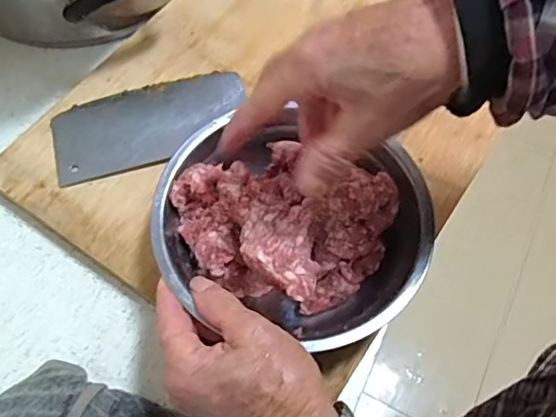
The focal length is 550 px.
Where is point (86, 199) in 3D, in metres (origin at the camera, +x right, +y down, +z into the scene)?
(-0.152, -0.008, 0.430)

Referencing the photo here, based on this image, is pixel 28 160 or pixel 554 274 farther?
pixel 554 274

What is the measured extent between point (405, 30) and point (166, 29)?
0.326 meters

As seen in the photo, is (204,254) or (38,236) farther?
(38,236)

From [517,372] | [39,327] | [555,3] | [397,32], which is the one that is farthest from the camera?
[517,372]

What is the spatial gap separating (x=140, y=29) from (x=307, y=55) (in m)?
0.306

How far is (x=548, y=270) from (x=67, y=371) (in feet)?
6.165

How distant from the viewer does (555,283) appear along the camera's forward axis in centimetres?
188.5

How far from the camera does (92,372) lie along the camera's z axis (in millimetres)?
386

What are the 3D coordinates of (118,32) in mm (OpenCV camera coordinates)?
(-156, -172, 532)

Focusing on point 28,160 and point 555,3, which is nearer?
point 555,3

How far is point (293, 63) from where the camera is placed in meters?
0.278

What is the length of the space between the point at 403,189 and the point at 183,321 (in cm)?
18.1

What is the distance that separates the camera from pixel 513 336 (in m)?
1.886

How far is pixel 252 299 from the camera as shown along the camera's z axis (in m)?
0.391

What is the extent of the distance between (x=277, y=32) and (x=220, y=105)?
0.112 metres

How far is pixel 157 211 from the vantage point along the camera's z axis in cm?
36.3

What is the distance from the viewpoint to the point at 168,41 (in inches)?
20.21

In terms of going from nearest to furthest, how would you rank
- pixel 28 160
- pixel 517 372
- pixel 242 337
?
pixel 242 337
pixel 28 160
pixel 517 372

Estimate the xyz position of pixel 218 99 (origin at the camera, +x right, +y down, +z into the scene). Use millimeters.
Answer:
(-52, -94, 468)

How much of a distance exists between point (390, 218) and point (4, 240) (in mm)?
302

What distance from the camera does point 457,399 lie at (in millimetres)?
1213

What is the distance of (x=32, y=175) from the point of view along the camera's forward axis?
0.440 meters
